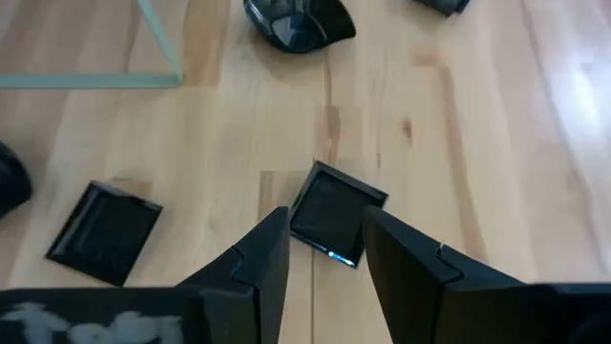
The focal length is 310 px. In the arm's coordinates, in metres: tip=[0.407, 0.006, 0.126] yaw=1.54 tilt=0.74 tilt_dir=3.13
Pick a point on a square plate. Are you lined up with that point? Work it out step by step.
Square plate: at (328, 225)
Going straight down, the gripper lands at: (321, 260)
Gap right in the picture ≈ 0.005 m
Gap up in the picture ≈ 0.025 m
Picture right, in the arm's axes = (cos(yaw), sin(yaw)) = (cos(1.54), sin(1.54)) = (0.031, 1.000)
Picture up, in the arm's axes = (-sin(yaw), cos(yaw)) = (-1.000, 0.031)
Move = gap right * picture right + gap up * picture up = 0.005 * (0.031, 1.000) + 0.025 * (-1.000, 0.031) = (-0.025, 0.006) m
Goal = tip + move = (0.407, 0.006) + (-0.025, 0.006) = (0.382, 0.012) m
Distance to move = sqrt((-0.025)^2 + 0.006^2) = 0.026 m
Lined up (within 0.02 m)? 0.026 >= 0.02, so no
